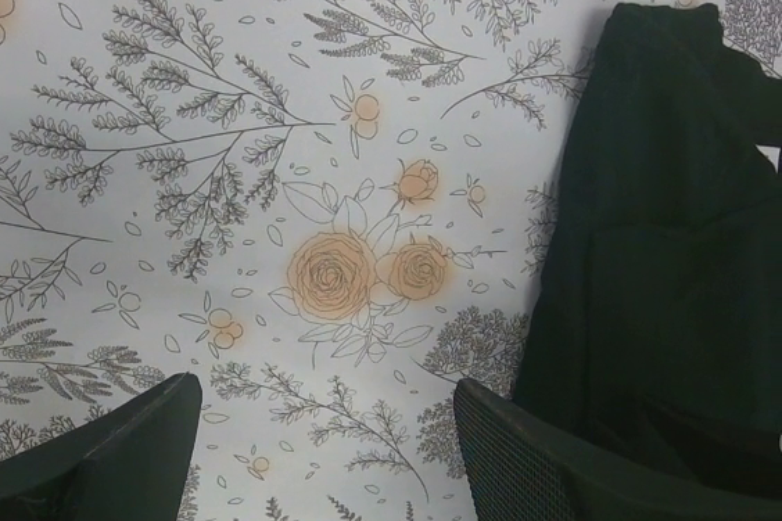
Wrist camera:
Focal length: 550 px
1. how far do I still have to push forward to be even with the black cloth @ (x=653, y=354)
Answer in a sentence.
The remaining forward travel before the fingers are even with the black cloth @ (x=653, y=354) is 3.4 in.
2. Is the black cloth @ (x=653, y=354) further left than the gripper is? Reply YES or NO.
NO
